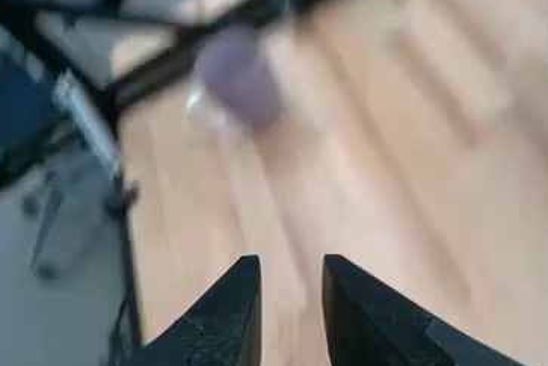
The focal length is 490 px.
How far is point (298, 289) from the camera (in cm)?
50.1
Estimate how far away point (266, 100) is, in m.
0.59
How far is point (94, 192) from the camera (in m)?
1.97
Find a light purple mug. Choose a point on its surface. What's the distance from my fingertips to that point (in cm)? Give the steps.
Where the fingertips would meet: pixel (297, 273), depth ≈ 10.9 cm
Light purple mug: pixel (234, 77), depth ≈ 54.5 cm
Ahead = object depth − fingertip depth = 54.5 − 10.9 = 43.6 cm
Right of the fingertips ≈ -2.7 cm
Down from the fingertips ≈ -14.3 cm
Total distance = √(ahead² + right² + down²) = √(43.6² + (-2.7)² + (-14.3)²) = 46.0 cm
